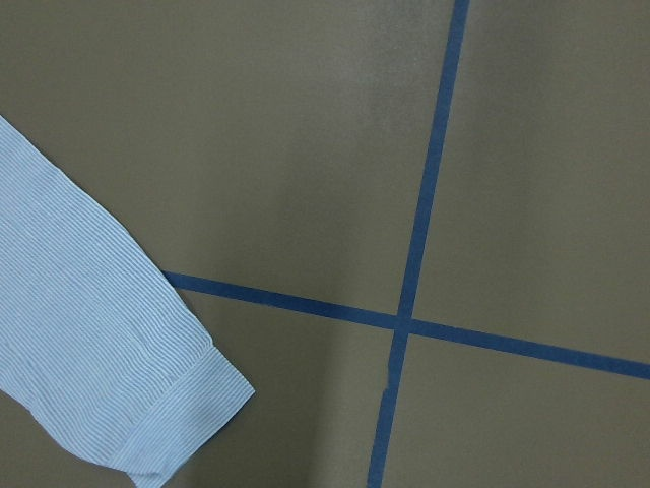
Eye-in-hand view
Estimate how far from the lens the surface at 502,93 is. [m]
0.320
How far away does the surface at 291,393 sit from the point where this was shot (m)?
0.323
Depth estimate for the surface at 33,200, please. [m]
0.342
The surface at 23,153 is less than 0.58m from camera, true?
Yes
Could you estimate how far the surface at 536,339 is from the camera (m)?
0.311
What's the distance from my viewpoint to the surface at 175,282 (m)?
0.334
